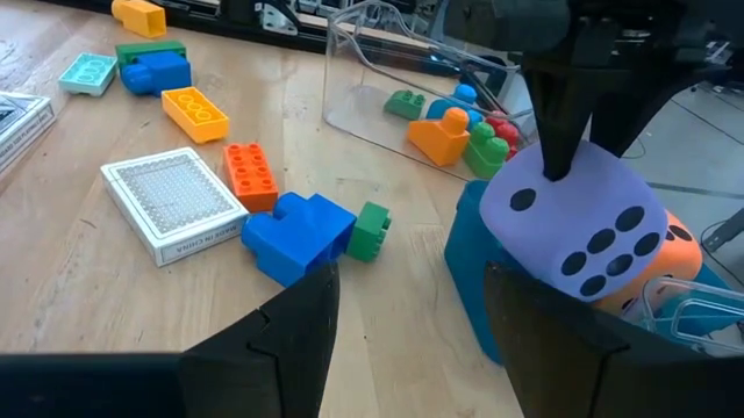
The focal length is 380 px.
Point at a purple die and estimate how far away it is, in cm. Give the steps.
Pixel: (579, 225)
Opposite edges: (516, 156), (636, 276)
Apparent size = sqrt((636 - 516)^2 + (276 - 156)^2) = 170 px
True size: about 10.2 cm
Depth = focal length * true size / apparent size = 380 * 10.2 / 170 = 22.8 cm
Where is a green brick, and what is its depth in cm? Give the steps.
Pixel: (373, 221)
Opposite edges: (358, 259), (379, 205)
Apparent size = sqrt((379 - 358)^2 + (259 - 205)^2) = 58 px
True size: about 4.4 cm
Depth = focal length * true size / apparent size = 380 * 4.4 / 58 = 28.8 cm
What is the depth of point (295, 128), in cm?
40.5
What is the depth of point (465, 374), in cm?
23.9
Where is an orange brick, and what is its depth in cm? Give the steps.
Pixel: (249, 175)
Opposite edges: (229, 185), (270, 170)
Apparent size = sqrt((270 - 229)^2 + (185 - 170)^2) = 44 px
True size: about 3.5 cm
Depth = focal length * true size / apparent size = 380 * 3.5 / 44 = 30.2 cm
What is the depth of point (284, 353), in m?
0.061
